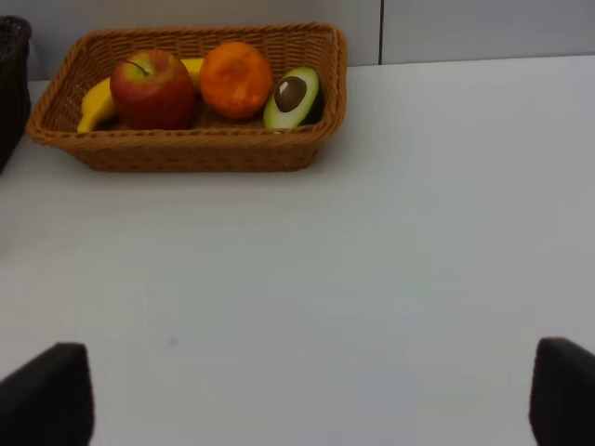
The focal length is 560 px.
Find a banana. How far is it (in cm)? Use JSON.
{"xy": [93, 105], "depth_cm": 55.6}
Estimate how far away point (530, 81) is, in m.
0.617
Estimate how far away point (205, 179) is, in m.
0.552
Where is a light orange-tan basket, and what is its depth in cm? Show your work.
Pixel: (186, 153)
Edge pixels: (40, 99), (346, 96)
Size in the image = √((346 - 40)² + (99 - 96)²) = 306 px
True size ≈ 29.3 cm
Distance from the camera = focal length × true size / size in the image = 560 × 29.3 / 306 = 53.6 cm
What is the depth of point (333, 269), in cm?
46.6
